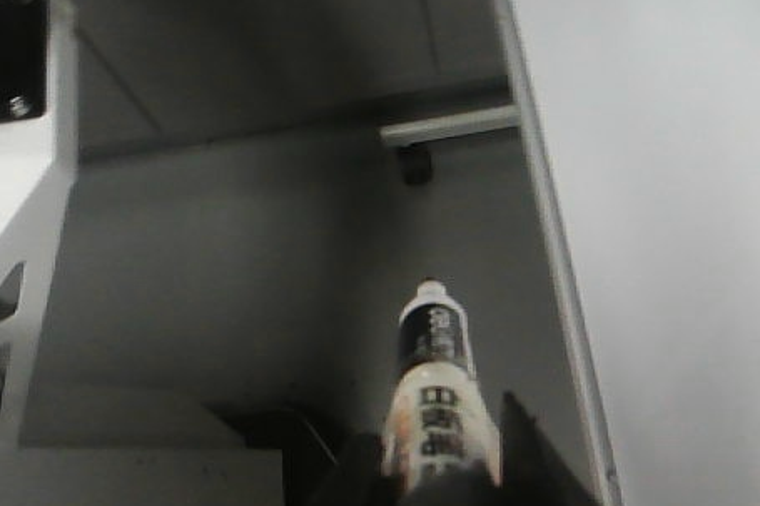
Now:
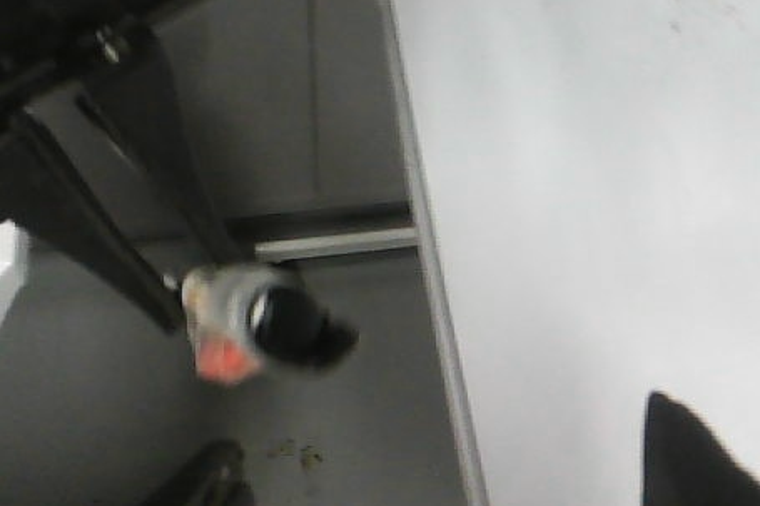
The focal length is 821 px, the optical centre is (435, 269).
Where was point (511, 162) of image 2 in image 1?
[620, 0]
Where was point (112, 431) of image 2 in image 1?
[252, 321]
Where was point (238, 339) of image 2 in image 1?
moved
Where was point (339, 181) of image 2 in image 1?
[459, 51]
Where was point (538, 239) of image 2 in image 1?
[652, 95]
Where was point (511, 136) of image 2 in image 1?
out of view
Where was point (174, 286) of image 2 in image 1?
moved
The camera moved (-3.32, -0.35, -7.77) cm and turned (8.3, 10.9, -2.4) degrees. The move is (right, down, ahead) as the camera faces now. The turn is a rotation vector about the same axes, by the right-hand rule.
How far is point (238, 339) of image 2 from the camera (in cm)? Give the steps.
In image 1: it moved, so can't triangulate
Depth by eye ~ 20.9 cm
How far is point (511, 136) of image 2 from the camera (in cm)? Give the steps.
In image 1: out of view, so can't triangulate
Depth by eye ~ 53.5 cm
